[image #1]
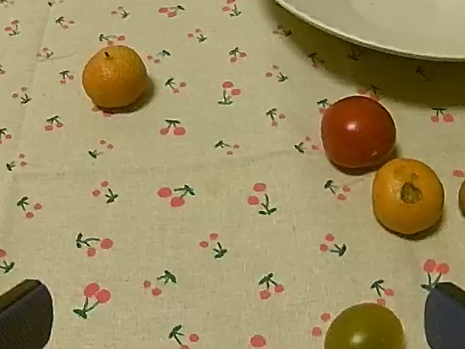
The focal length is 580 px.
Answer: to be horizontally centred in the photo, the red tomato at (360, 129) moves left.
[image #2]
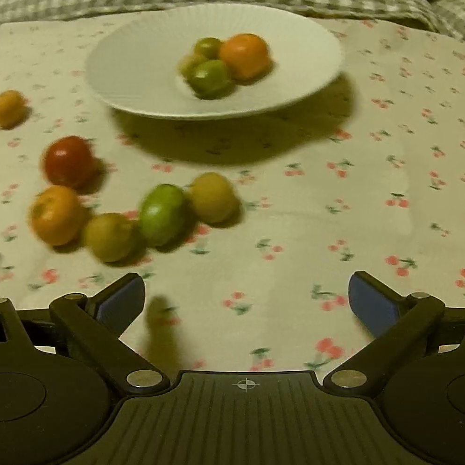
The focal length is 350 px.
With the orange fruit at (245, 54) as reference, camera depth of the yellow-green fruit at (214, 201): closer.
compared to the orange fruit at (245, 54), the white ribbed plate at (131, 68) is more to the left in this shot.
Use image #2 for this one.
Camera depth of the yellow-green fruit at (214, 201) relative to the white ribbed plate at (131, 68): closer.
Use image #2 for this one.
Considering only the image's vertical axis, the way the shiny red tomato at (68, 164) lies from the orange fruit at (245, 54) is down.
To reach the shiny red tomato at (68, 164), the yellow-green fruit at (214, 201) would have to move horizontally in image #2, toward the left.
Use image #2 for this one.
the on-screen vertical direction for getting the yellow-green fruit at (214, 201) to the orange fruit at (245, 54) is up
